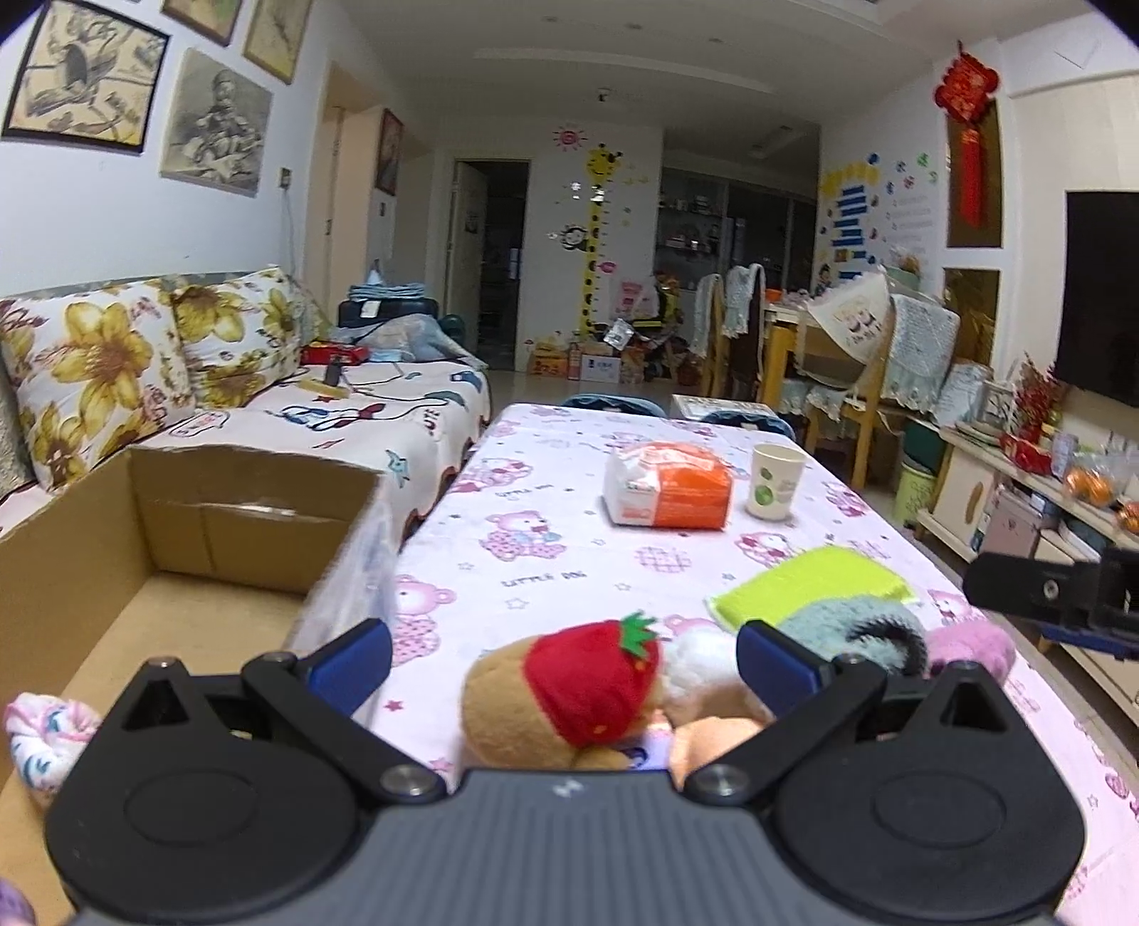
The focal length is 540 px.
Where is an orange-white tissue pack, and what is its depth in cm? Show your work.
Position in the image: (670, 484)
Opposite edges: (666, 528), (669, 442)
Apparent size = √((669 − 666)² + (528 − 442)²) = 86 px
True size ≈ 8.8 cm
Distance from the camera = focal length × true size ÷ apparent size = 540 × 8.8 ÷ 86 = 55.3 cm
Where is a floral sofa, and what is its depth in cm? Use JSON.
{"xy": [143, 355], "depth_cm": 76.2}
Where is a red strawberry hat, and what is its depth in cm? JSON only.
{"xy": [569, 683], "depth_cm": 20.7}
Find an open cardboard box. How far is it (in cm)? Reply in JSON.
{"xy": [192, 535], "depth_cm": 28.9}
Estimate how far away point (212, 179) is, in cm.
115.3
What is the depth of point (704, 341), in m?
2.642
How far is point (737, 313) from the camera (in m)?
2.104
